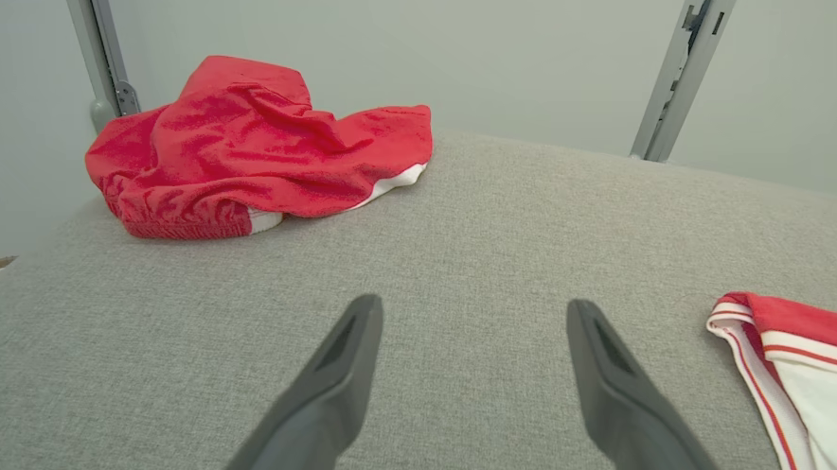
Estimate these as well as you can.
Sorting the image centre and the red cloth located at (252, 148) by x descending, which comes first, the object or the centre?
the centre
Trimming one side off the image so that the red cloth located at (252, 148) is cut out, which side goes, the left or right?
left
